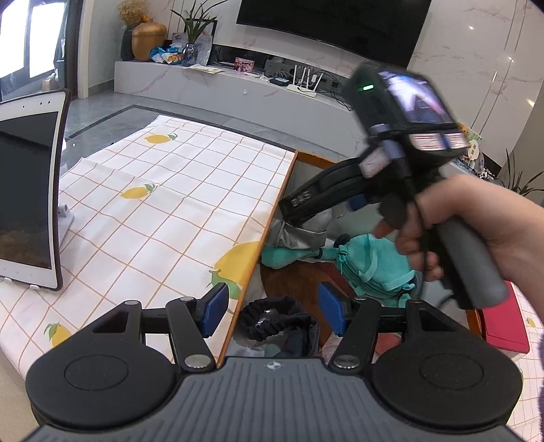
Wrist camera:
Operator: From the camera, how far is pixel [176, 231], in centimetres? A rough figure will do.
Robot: It's about 30 cm away.
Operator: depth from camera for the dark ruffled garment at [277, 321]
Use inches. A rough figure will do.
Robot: Depth: 8 in.
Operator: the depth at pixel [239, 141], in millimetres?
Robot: The camera is 500 mm from pixel [239, 141].
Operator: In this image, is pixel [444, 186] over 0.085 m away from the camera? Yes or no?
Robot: yes
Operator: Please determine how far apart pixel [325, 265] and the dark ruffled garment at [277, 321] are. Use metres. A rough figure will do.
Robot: I'd say 0.12 m.
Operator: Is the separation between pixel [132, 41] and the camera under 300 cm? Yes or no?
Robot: yes
